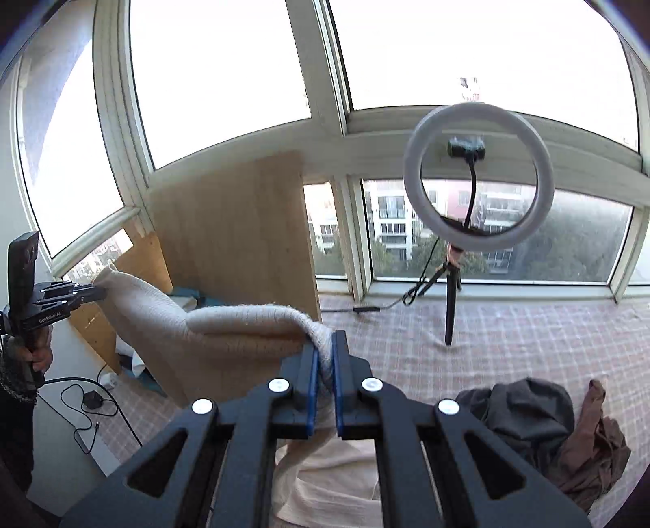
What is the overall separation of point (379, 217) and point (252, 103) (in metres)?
0.43

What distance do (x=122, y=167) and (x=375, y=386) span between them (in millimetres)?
947

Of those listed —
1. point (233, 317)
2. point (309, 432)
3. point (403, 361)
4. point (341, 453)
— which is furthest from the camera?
point (403, 361)

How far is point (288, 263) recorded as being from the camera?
0.56 metres

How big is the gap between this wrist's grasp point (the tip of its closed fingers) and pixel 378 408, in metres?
0.06

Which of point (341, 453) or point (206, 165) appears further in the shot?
point (206, 165)

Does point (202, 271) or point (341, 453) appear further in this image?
point (202, 271)

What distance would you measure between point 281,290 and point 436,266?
1.330 feet

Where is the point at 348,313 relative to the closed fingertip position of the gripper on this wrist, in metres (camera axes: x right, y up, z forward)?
(0.061, -0.073, 0.494)

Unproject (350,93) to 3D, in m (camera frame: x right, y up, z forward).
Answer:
(0.059, 0.388, 0.446)

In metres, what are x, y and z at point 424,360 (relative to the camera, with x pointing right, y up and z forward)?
(0.212, -0.191, 0.473)

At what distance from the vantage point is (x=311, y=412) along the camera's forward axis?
70 millimetres

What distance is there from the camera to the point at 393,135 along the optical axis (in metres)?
0.41

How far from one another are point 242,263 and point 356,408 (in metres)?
0.57

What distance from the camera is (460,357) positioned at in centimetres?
45.6

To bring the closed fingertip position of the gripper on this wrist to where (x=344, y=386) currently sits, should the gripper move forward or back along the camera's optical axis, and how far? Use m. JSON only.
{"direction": "back", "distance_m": 0.051}

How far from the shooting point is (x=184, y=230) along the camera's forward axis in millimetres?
595

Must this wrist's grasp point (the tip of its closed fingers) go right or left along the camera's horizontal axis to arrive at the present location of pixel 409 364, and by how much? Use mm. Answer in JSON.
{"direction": "right", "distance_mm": 177}

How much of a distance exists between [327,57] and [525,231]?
501 mm

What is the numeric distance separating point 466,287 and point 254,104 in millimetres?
720

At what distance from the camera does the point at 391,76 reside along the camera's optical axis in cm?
40.0

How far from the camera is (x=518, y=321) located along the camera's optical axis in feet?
1.54

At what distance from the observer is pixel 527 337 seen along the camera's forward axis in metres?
0.43

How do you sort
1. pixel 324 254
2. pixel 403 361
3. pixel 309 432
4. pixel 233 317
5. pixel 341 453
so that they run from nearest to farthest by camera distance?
pixel 309 432 < pixel 233 317 < pixel 341 453 < pixel 403 361 < pixel 324 254

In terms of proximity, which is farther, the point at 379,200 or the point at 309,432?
the point at 379,200

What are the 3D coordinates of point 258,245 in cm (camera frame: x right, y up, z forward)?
(-14.9, 5.6, 55.6)

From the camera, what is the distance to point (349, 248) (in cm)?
60.9
